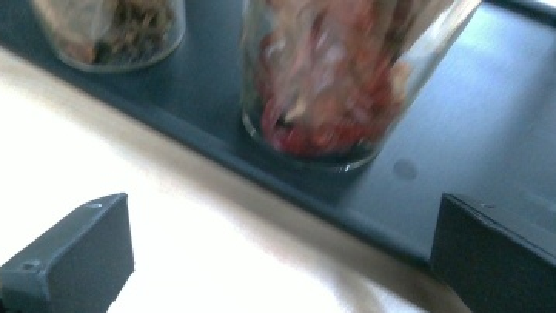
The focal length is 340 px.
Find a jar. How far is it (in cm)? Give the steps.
Position in the image: (110, 34)
Edges: (46, 36), (182, 36)
Apparent size = 182 - 46 = 136 px
True size ≈ 5.8 cm
Distance from the camera = focal length × true size / apparent size = 340 × 5.8 / 136 = 14.5 cm
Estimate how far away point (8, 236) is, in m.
0.118
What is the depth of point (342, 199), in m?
0.124
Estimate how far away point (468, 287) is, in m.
0.077
